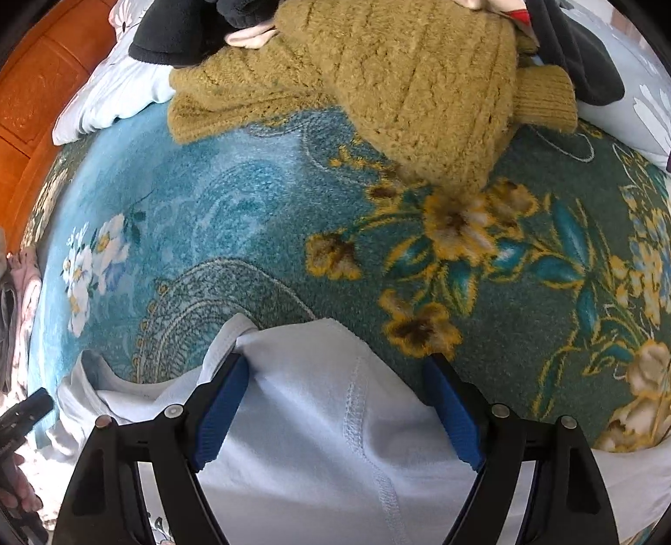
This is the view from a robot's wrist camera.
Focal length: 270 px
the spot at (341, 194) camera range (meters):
0.140
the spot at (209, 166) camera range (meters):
0.176
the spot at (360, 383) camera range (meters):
0.094
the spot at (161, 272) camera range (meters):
0.157
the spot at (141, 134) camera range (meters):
0.243
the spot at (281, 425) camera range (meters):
0.098
